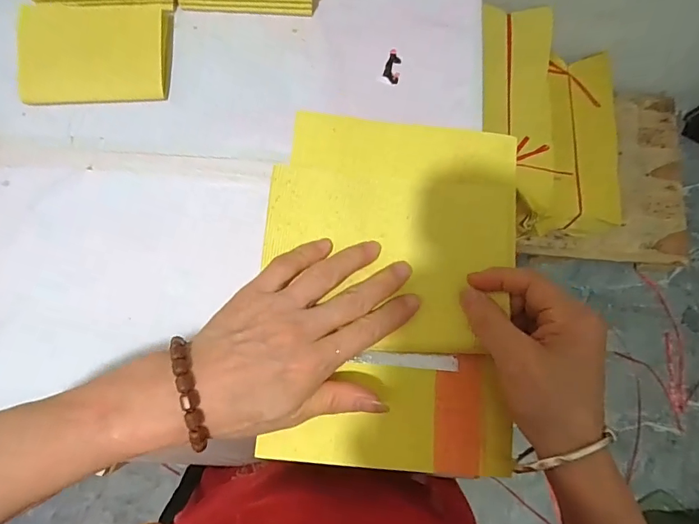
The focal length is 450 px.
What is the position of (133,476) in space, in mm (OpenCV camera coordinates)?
(-628, 623, 1302)

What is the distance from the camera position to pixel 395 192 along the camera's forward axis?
0.987 ft

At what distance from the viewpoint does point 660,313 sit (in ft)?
4.619

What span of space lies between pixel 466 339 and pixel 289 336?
0.110 meters

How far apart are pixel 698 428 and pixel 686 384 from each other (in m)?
0.127

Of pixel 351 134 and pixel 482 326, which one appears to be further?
pixel 351 134

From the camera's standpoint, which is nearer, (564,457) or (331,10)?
(564,457)

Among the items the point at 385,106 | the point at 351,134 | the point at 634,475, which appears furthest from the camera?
the point at 634,475

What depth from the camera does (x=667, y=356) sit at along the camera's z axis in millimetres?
1381

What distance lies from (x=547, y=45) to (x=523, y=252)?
1.880ft

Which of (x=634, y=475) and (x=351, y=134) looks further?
(x=634, y=475)

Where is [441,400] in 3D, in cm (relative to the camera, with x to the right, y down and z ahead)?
(5.7, 8.7, 28.1)

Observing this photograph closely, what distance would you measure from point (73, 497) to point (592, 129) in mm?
1730

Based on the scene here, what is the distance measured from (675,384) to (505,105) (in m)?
1.009

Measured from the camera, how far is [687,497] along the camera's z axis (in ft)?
4.263

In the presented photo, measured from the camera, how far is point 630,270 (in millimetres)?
1412

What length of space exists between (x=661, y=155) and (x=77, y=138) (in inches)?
61.66

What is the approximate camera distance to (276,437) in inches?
10.71

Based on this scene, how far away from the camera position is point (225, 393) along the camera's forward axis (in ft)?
0.774

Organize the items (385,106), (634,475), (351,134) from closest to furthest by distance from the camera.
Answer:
(351,134) → (385,106) → (634,475)

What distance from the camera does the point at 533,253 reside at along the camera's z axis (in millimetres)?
1356

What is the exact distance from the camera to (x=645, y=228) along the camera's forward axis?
1.352 meters

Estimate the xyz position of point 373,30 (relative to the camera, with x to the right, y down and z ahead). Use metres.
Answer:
(0.029, -0.286, 0.552)
